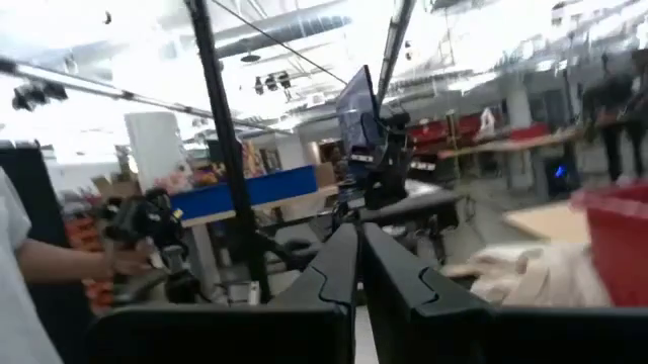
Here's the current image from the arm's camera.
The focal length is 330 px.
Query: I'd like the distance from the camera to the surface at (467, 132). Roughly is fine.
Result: 499 centimeters
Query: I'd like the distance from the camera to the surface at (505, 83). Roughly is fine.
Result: 478 centimeters
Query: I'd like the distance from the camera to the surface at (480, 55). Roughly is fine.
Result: 481 centimeters
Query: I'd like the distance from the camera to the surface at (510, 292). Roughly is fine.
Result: 67 centimeters
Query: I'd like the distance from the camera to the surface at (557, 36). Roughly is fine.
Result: 446 centimeters
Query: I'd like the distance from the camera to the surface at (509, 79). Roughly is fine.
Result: 476 centimeters
